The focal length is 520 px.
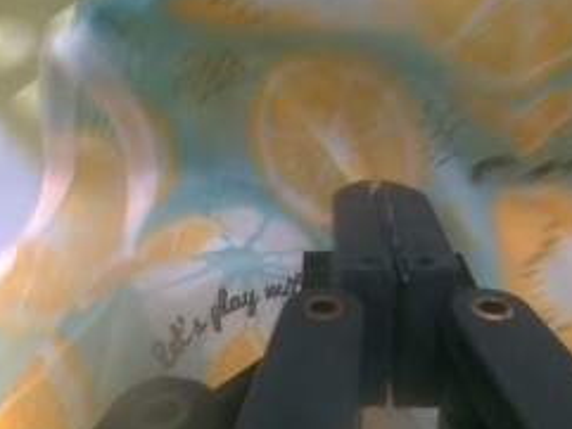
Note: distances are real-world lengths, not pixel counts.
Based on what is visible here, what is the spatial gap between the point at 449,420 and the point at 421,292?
1.9cm

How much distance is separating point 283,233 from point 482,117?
0.201 ft

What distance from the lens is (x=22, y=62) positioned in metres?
0.110

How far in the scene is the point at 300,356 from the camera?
65 mm

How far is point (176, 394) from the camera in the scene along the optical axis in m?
0.064

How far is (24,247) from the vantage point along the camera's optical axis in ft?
0.450

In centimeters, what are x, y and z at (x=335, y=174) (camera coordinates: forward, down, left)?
(13.0, -1.0, -1.3)

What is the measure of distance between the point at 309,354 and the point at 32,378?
0.070 meters

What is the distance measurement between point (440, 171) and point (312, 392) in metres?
0.089

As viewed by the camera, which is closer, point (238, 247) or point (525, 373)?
point (525, 373)

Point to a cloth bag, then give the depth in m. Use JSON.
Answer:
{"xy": [566, 53], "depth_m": 0.118}

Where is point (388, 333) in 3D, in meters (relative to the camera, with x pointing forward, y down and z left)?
(0.082, 0.019, -0.017)

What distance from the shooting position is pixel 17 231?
13.0 centimetres

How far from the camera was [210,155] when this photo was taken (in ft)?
0.444

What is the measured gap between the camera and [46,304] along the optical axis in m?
0.119

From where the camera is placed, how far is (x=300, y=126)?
0.132m

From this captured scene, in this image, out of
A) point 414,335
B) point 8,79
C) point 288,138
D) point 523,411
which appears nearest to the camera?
point 523,411

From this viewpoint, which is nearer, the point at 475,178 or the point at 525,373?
the point at 525,373
